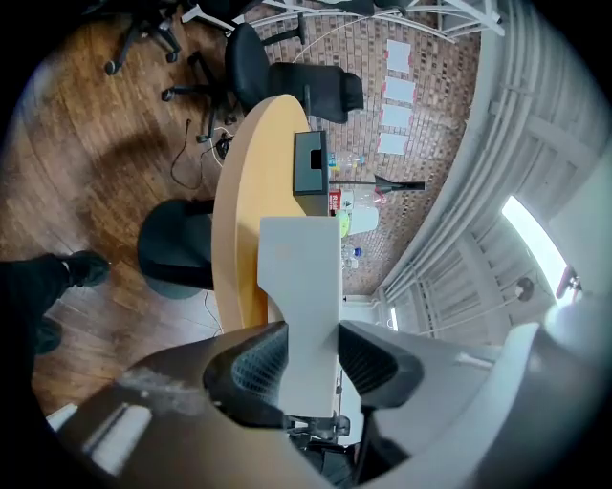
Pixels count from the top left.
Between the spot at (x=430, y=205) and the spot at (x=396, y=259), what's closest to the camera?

spot at (x=430, y=205)

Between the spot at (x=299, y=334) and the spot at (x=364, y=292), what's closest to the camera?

spot at (x=299, y=334)

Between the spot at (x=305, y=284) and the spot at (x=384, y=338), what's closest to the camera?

spot at (x=384, y=338)

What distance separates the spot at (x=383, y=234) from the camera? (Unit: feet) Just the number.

6.9

